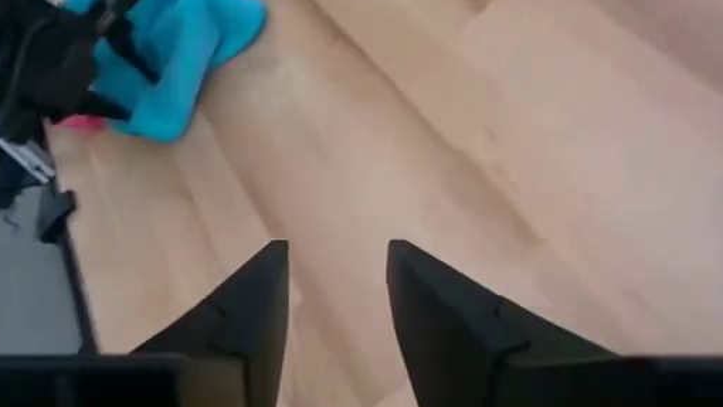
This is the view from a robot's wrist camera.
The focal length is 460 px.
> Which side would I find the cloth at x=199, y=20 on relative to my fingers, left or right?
left
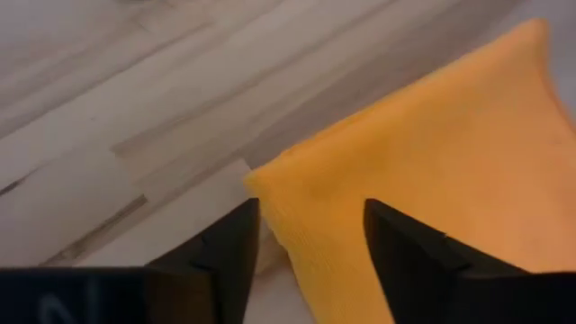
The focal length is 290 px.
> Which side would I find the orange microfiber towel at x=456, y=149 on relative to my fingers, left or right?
right
